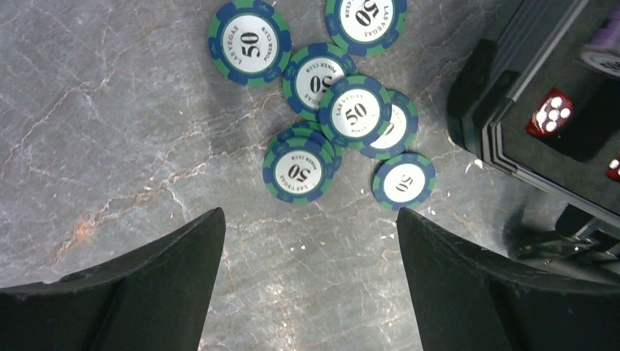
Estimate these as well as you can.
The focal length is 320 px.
The z-distance from the camera to the table seen at [110, 146] is 17 centimeters.
In this photo, of the spot at [161, 151] and the spot at [41, 322], the one closer to the camera is the spot at [41, 322].
From the lens, the spot at [202, 205] is about 19 centimeters away.
The camera sees the spot at [234, 157] at a depth of 18 centimeters.
From the lens, the spot at [120, 28] is about 15 centimeters away.
